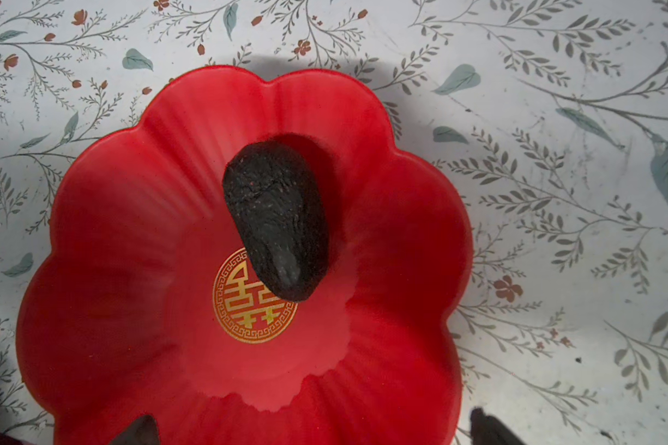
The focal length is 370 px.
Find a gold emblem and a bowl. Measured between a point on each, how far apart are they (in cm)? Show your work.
Gold emblem: pixel (254, 316), depth ~ 23.8 cm
Bowl: pixel (301, 402), depth ~ 21.7 cm
Difference in the image plane ~ 5.3 cm
Depth difference = 23.8 - 21.7 = 2.1 cm
Total distance = sqrt(difference in the image plane**2 + depth difference**2) = sqrt(5.3**2 + 2.1**2) = 5.7 cm
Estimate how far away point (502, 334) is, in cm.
21.1
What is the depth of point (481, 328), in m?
0.214
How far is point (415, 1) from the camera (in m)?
0.271
